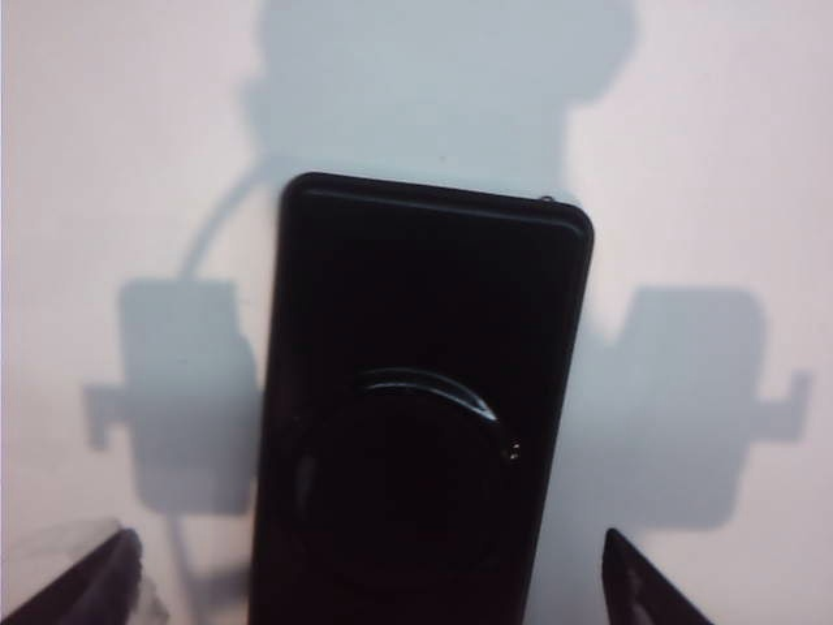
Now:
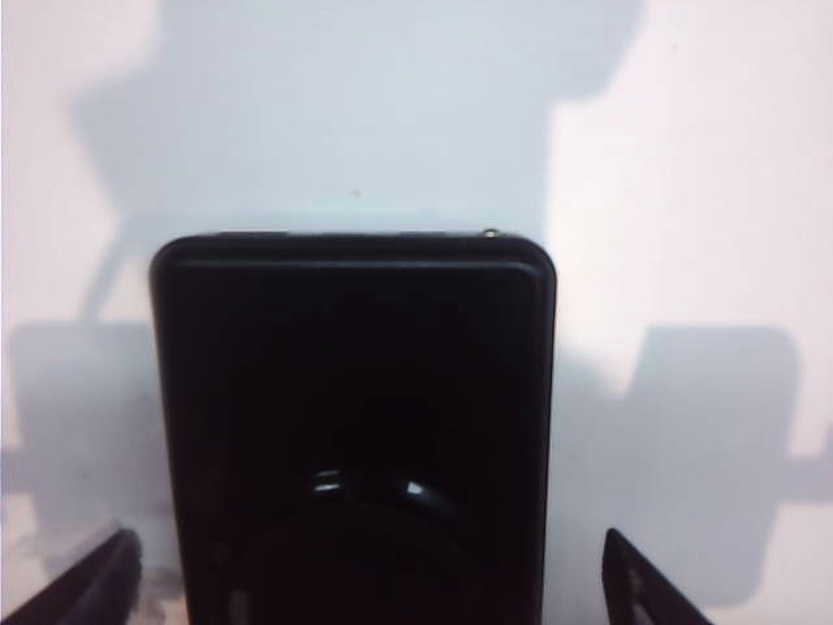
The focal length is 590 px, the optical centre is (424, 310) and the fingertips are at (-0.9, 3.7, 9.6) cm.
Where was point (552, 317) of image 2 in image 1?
[586, 269]
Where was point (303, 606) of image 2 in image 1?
[356, 477]
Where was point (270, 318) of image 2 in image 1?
[370, 243]
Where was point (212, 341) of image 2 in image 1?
[323, 257]
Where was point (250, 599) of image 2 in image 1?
[316, 463]
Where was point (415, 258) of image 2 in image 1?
[490, 210]
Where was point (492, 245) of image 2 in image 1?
[548, 207]
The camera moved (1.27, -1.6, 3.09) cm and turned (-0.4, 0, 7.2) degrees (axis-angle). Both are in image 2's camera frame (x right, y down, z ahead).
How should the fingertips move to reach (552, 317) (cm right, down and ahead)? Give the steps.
Same point in image 1: (586, 269)
Lens distortion: small
Without the rotation = (586, 269) rotated by (0.4, 0, -7.2) degrees = (579, 245)
Disparity in y = 245 - 317 = -72 px
Pixels from centre = 245 - 310 = -65 px
Depth = (focal length * move down - pixels from centre * move ahead) / disparity = (590 * (-1.6) - (-65) * 3.09) / (-72) = (-944 - (-200.85)) / (-72) = -743.15 / (-72) = 10.3 cm
Right of the camera = (x - centre x) * depth / focal length = (552 - 424) * 10.3 / 590 = 2.2 cm
Down from the camera = (y - centre y) * depth / focal length = (317 - 310) * 10.3 / 590 = 0.1 cm
From the fingertips = (right, down, depth) - fingertips = (2.2, 0.1, 10.3) - (-0.9, 3.7, 9.6) = (3.1, -3.6, 0.7) cm
Between the fingers? no
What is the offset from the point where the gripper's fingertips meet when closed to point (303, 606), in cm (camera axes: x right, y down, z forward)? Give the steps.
Same point in image 1: (356, 477)
Lens distortion: small
Without the rotation = (356, 477) rotated by (0.4, 0, -7.2) degrees = (377, 480)
Disparity in y = 480 - 606 = -126 px
Pixels from centre = 480 - 310 = 170 px
Depth = (focal length * move down - pixels from centre * move ahead) / disparity = (590 * (-1.6) - 170 * 3.09) / (-126) = (-944 - 525.3) / (-126) = -1469.3 / (-126) = 11.7 cm
Right of the camera = (x - centre x) * depth / focal length = (303 - 424) * 11.7 / 590 = -2.4 cm
Down from the camera = (y - centre y) * depth / focal length = (606 - 310) * 11.7 / 590 = 5.9 cm
From the fingertips = (right, down, depth) - fingertips = (-2.4, 5.9, 11.7) - (-0.9, 3.7, 9.6) = (-1.5, 2.2, 2.1) cm
Between the fingers? no
